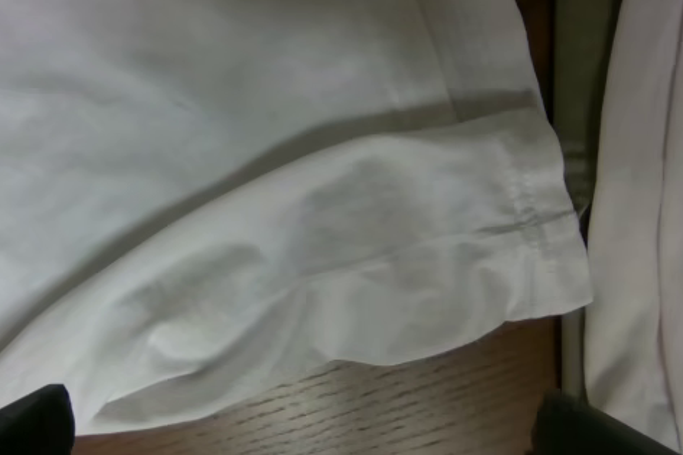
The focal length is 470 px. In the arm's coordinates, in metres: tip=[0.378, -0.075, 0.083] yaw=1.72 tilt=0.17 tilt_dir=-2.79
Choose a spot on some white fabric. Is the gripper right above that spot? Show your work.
White fabric: pixel (679, 210)
Where the gripper would land: (311, 280)
Gap right in the image ≈ 0.115 m
Gap up in the image ≈ 0.035 m
Image right, in the arm's axes = (cos(yaw), sin(yaw)) = (cos(1.72), sin(1.72)) = (-0.149, 0.989)
Image up, in the arm's axes = (-sin(yaw), cos(yaw)) = (-0.989, -0.149)
Move = gap right × image right + gap up × image up = 0.115 × (-0.149, 0.989) + 0.035 × (-0.989, -0.149) = (-0.052, 0.109) m
New position = tip + move = (0.378, -0.075) + (-0.052, 0.109) = (0.326, 0.034) m
Length of the move = √((-0.052)² + 0.109²) = 0.121 m
Lined up (within 0.02 m)? 0.121 ≥ 0.02, so no
